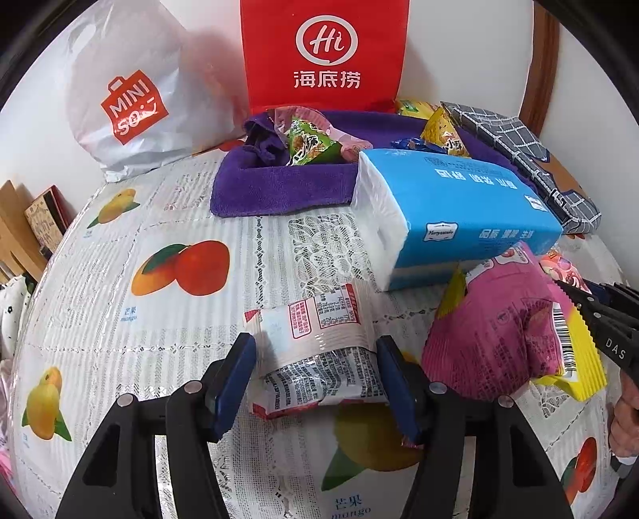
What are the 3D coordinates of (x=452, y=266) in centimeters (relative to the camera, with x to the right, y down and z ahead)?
(8.1, -0.7, 13.0)

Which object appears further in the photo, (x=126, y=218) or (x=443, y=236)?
(x=126, y=218)

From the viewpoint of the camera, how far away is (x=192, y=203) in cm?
21.0

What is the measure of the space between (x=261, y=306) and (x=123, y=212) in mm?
223

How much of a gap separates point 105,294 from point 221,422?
16.2 cm

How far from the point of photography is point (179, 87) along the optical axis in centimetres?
20.2

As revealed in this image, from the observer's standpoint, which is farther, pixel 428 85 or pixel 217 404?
pixel 428 85

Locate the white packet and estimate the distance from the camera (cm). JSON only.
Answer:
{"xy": [316, 351], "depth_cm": 10.4}

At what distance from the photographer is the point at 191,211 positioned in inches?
7.92

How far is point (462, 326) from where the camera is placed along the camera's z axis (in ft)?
0.283

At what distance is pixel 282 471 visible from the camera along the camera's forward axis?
81 millimetres

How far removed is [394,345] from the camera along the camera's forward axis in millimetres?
98

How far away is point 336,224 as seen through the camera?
0.603 feet

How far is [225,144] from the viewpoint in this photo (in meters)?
0.306

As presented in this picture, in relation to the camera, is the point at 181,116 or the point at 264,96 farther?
the point at 264,96

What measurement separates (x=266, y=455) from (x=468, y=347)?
0.097m

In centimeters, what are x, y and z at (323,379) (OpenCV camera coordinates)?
(0.3, 4.3, 9.8)

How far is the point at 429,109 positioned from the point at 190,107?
1.309ft
